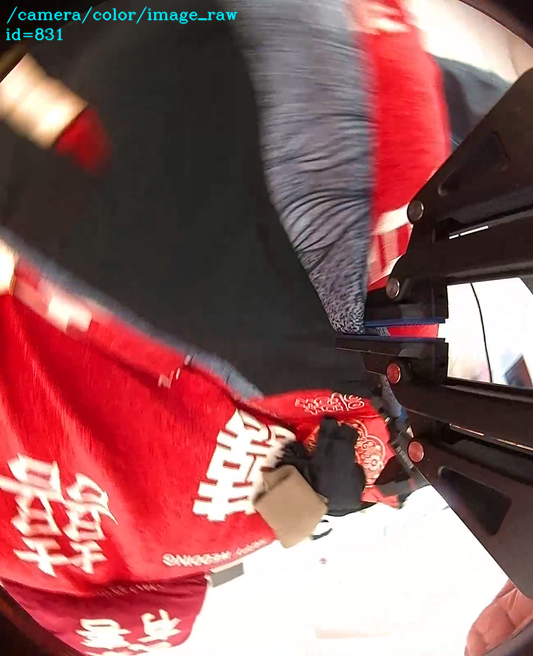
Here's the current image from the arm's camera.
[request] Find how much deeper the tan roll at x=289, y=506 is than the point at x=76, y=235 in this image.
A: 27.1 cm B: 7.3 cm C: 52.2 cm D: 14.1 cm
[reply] C
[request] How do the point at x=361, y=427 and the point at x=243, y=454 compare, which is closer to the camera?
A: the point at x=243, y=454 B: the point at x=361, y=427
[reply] A
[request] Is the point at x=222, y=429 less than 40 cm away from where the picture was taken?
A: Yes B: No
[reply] B
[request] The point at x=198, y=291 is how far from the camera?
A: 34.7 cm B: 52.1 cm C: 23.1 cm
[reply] C
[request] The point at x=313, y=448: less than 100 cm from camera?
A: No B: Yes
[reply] B
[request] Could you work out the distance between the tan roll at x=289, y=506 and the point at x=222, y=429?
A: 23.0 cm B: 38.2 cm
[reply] B
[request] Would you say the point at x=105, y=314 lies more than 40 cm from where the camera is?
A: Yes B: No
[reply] B
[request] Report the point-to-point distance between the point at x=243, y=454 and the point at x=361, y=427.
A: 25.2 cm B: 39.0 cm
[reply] B
